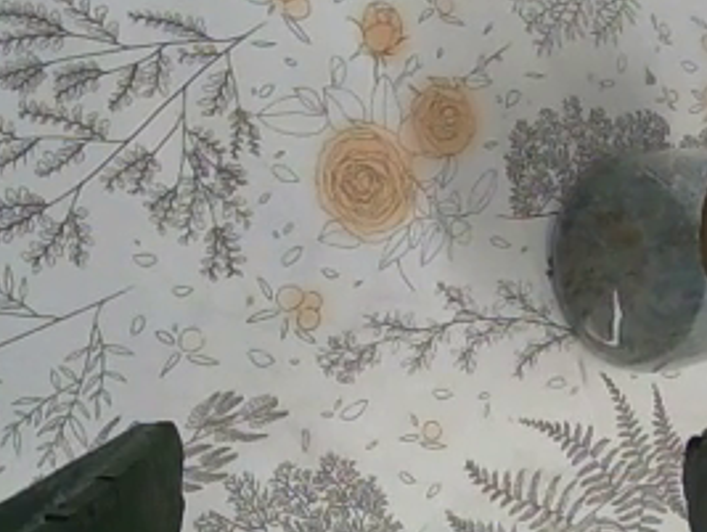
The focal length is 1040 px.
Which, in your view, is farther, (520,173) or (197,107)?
(520,173)

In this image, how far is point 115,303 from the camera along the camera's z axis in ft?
1.074

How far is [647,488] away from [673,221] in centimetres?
12.5

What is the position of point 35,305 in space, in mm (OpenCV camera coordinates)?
(-94, 12, 317)

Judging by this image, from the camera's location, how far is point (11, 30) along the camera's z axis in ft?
1.058

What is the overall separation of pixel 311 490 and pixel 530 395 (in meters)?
0.097

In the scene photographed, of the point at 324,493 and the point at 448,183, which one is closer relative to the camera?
the point at 324,493

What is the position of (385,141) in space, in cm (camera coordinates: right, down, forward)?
(1.2, -4.4, 37.5)

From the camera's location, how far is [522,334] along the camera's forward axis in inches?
15.47

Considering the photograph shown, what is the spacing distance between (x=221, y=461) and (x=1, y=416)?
0.226 feet

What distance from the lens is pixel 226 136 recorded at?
349mm

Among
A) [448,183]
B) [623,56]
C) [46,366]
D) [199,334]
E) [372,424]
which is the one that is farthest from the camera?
[623,56]

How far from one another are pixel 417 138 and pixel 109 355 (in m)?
0.135

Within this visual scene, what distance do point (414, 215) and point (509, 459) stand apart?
3.89 inches

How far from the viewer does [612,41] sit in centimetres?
42.7

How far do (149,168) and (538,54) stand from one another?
0.164m

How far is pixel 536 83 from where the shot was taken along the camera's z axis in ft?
1.336

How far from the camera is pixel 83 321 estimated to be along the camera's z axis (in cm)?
32.3

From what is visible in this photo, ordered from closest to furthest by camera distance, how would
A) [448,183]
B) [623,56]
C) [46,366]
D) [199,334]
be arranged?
[46,366] → [199,334] → [448,183] → [623,56]

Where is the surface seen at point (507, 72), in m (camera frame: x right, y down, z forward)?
(0.060, -0.075, 0.401)

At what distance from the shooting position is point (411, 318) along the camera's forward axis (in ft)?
1.222

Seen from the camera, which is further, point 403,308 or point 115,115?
point 403,308

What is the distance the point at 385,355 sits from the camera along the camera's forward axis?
0.367m
